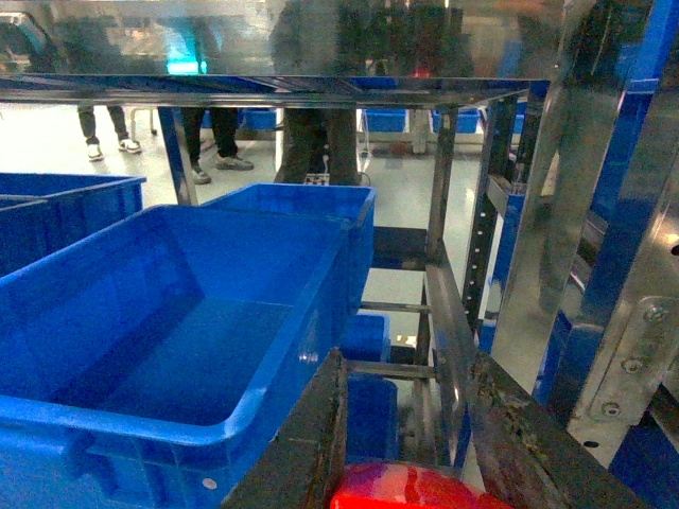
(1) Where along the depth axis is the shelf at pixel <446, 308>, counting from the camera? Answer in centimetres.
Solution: About 74.9 cm.
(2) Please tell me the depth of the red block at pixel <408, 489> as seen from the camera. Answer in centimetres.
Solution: About 6.9 cm.
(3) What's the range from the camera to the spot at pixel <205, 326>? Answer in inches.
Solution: About 25.9 in.
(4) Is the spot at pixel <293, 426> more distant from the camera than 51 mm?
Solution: Yes.
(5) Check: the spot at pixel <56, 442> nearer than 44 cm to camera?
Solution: Yes.
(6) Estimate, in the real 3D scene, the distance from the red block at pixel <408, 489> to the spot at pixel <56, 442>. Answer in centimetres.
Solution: About 28.4 cm.
